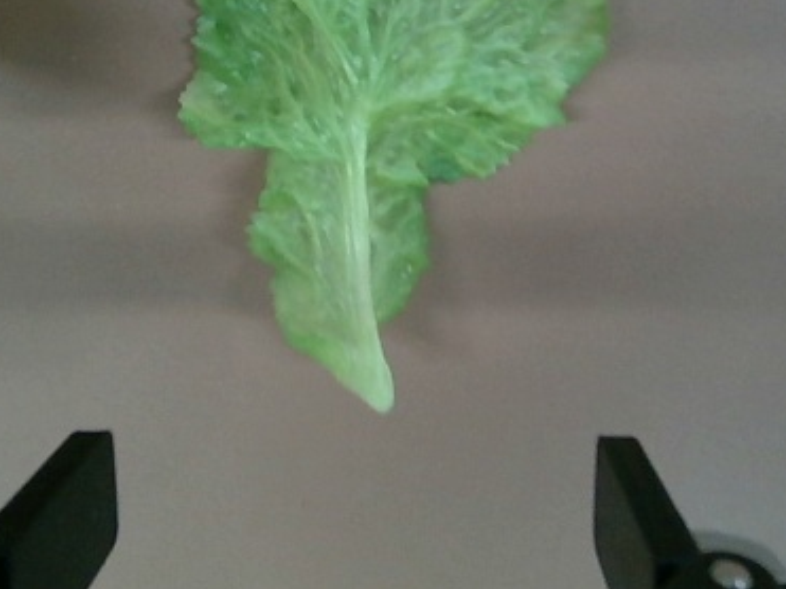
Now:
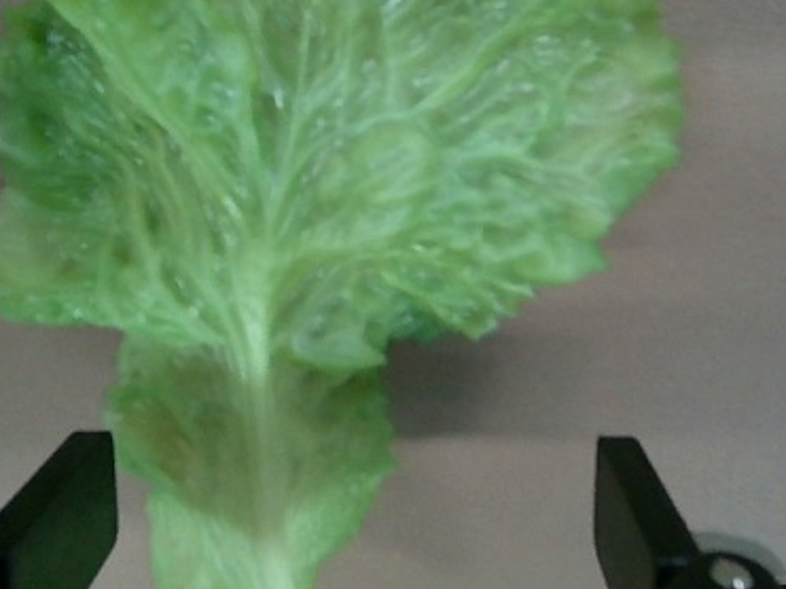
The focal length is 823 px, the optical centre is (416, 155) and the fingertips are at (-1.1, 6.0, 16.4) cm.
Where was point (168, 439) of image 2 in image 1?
[296, 226]
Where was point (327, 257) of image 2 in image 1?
[403, 106]
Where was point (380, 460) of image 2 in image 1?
[420, 258]
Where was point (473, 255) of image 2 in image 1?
[487, 107]
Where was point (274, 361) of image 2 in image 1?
[366, 174]
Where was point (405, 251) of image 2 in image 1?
[444, 113]
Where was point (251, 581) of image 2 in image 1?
[347, 317]
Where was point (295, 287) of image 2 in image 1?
[377, 132]
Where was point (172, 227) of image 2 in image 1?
[308, 91]
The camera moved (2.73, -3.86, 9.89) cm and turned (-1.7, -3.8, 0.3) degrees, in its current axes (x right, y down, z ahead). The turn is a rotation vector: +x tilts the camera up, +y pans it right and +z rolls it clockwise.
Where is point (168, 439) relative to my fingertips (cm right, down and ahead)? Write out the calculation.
In image 1: (296, 226)
Lens distortion: small
Without the rotation = (296, 226) rotated by (1.7, 3.8, -0.3) degrees = (352, 201)
Shift in y = 201 - 439 = -238 px
Pixels from centre = 201 - 155 = 46 px
Depth = (focal length * move down - pixels from centre * move ahead) / shift = (823 * (-3.86) - 46 * 9.89) / (-238) = (-3176.78 - 454.94) / (-238) = -3631.72 / (-238) = 15.3 cm
Right of the camera = (x - centre x) * depth / focal length = (168 - 416) * 15.3 / 823 = -4.6 cm
Down from the camera = (y - centre y) * depth / focal length = (439 - 155) * 15.3 / 823 = 5.3 cm
From the fingertips = (right, down, depth) - fingertips = (-4.6, 5.3, 15.3) - (-1.1, 6.0, 16.4) = (-3.5, -0.7, -1.1) cm
Is that point where the fingertips would close? maybe
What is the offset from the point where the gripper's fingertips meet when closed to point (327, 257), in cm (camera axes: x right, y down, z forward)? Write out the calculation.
In image 1: (403, 106)
Lens distortion: small
Without the rotation = (403, 106) rotated by (1.7, 3.8, -0.3) degrees = (457, 81)
Shift in y = 81 - 257 = -176 px
Pixels from centre = 81 - 155 = -74 px
Depth = (focal length * move down - pixels from centre * move ahead) / shift = (823 * (-3.86) - (-74) * 9.89) / (-176) = (-3176.78 - (-731.86)) / (-176) = -2444.92 / (-176) = 13.9 cm
Right of the camera = (x - centre x) * depth / focal length = (327 - 416) * 13.9 / 823 = -1.5 cm
Down from the camera = (y - centre y) * depth / focal length = (257 - 155) * 13.9 / 823 = 1.7 cm
From the fingertips = (right, down, depth) - fingertips = (-1.5, 1.7, 13.9) - (-1.1, 6.0, 16.4) = (-0.4, -4.3, -2.5) cm
Is that point where the fingertips would close? no
